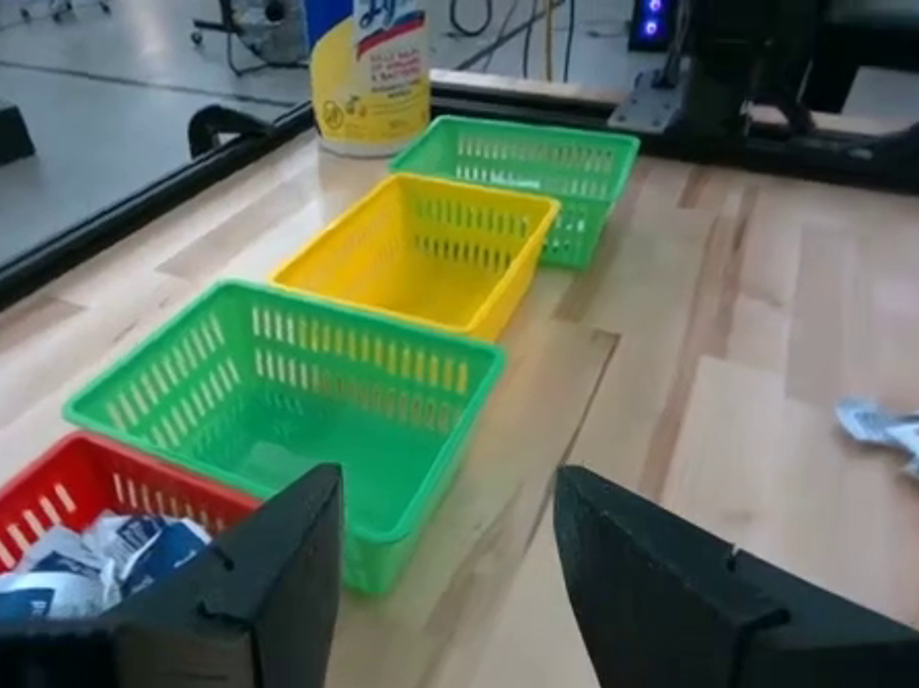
Left/right direction to push the red plastic bin at 89,479 to the yellow bin at 422,257: right.
Distance to the camera of the red plastic bin at 89,479, compared with the yellow bin at 422,257: closer.
